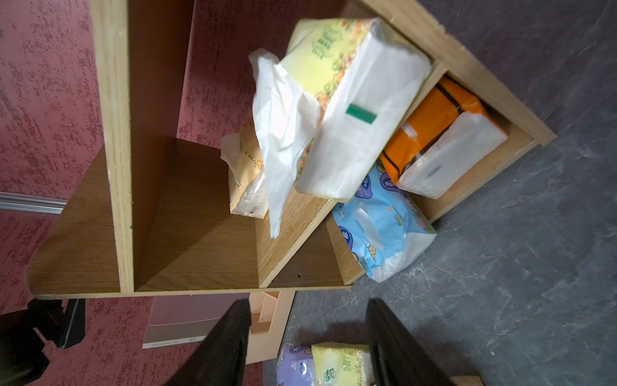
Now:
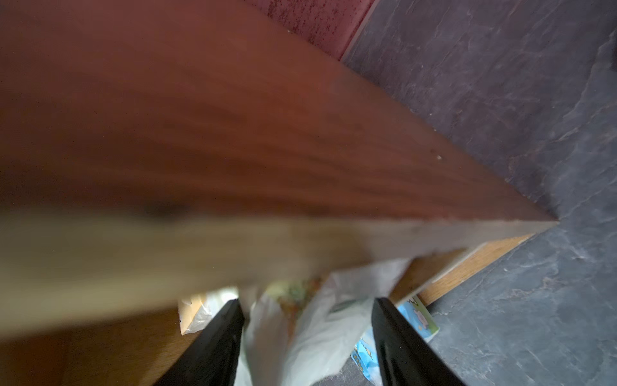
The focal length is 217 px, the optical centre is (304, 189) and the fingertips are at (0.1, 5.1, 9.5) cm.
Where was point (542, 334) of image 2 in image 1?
[542, 230]
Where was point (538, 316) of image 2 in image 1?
[540, 215]
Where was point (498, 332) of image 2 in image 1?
[502, 236]
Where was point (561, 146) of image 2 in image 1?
[579, 60]
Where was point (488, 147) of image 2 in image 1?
[510, 75]
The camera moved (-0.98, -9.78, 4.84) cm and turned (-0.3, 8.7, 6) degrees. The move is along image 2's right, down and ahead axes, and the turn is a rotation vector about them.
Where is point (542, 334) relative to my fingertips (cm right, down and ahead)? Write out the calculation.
Same point in image 1: (542, 230)
Lens distortion: small
Without the rotation = (542, 230) rotated by (0.3, -8.7, -6) degrees = (482, 203)
Disparity in y = 203 - 334 = -131 px
Pixels from centre = 203 - 189 = 14 px
Depth = (focal length × move down - pixels from centre × move ahead) / disparity = (217 × (-9.78) - 14 × 4.84) / (-131) = (-2122.26 - 67.76) / (-131) = -2190.02 / (-131) = 16.7 cm
Right of the camera ≈ 18.4 cm
Down from the camera ≈ 10.5 cm
From the fingertips = (right, down, depth) - fingertips = (18.4, 10.5, 16.7) - (0.1, 5.1, 9.5) = (18.3, 5.4, 7.2) cm
Is that point where the fingertips would close? no
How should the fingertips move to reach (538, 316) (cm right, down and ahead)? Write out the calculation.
Same point in image 1: (540, 215)
Lens distortion: small
Without the rotation = (540, 215) rotated by (0.3, -8.7, -6) degrees = (479, 191)
Disparity in y = 191 - 316 = -125 px
Pixels from centre = 191 - 189 = 2 px
Depth = (focal length × move down - pixels from centre × move ahead) / disparity = (217 × (-9.78) - 2 × 4.84) / (-125) = (-2122.26 - 9.68) / (-125) = -2131.94 / (-125) = 17.1 cm
Right of the camera ≈ 18.5 cm
Down from the camera ≈ 9.5 cm
From the fingertips = (right, down, depth) - fingertips = (18.5, 9.5, 17.1) - (0.1, 5.1, 9.5) = (18.4, 4.4, 7.6) cm
Is that point where the fingertips would close? no
